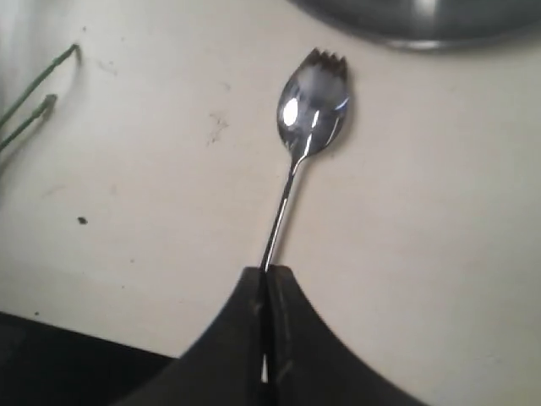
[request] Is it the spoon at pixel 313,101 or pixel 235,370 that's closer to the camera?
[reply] pixel 235,370
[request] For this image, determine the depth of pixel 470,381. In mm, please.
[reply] approximately 261 mm
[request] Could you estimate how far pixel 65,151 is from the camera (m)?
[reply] approximately 0.276 m
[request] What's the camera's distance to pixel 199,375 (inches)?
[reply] approximately 2.6 in
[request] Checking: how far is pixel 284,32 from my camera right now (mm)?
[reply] approximately 246 mm
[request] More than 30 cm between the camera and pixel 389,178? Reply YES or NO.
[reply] NO
